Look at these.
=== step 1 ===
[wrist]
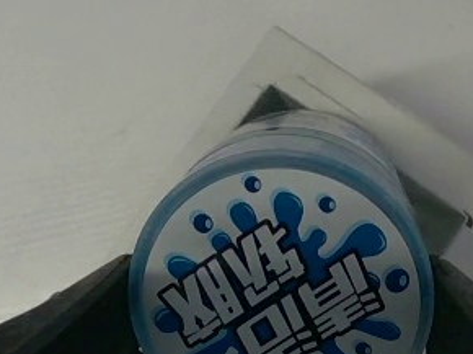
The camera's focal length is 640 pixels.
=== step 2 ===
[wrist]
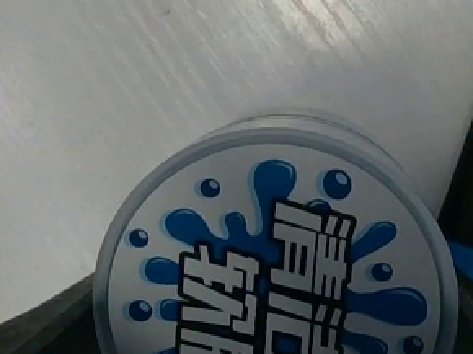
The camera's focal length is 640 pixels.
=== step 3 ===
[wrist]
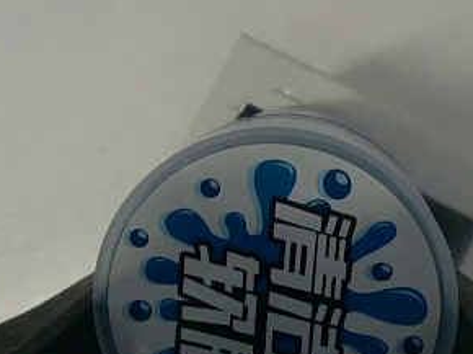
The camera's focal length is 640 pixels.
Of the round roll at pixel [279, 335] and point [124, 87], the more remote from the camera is point [124, 87].
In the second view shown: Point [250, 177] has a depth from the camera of 10 centimetres.
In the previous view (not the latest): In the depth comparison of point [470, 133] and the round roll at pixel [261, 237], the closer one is the round roll at pixel [261, 237].
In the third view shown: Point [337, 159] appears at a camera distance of 10 centimetres.
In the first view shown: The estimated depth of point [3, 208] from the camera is 35 centimetres.
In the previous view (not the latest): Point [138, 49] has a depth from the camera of 17 centimetres.
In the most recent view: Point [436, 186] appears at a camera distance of 17 centimetres.
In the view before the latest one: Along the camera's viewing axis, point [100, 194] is 18 centimetres out.
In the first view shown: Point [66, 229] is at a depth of 34 centimetres.
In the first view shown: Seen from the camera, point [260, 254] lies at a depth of 13 centimetres.
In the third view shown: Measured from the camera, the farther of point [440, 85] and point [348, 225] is point [440, 85].
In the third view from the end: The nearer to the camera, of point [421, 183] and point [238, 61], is point [421, 183].
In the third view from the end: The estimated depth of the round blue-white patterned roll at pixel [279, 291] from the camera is 13 centimetres.
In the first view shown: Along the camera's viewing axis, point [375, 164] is 15 centimetres out.
